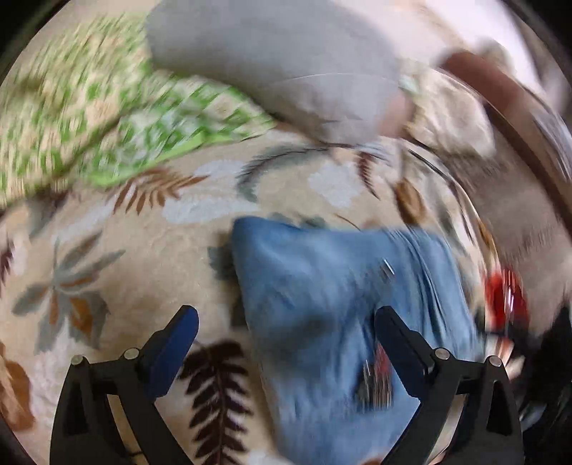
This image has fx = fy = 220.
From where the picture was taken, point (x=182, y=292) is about 18.7 centimeters away.
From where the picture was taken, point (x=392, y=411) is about 12.0 centimeters away.
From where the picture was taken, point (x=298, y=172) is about 32.3 centimeters away.
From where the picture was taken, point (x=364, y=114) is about 33.1 centimeters away.
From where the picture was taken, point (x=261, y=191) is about 28.2 centimeters away.
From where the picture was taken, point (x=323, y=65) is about 27.6 centimeters away.
